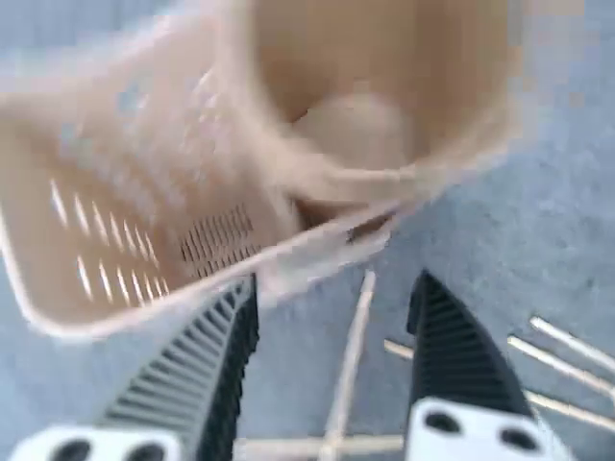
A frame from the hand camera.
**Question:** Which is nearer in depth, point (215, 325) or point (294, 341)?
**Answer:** point (215, 325)

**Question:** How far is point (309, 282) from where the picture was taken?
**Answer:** 27.1 cm

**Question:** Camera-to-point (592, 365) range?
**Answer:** 27.1 cm

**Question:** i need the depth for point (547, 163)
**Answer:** 28.4 cm

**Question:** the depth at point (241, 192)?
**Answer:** 27.2 cm

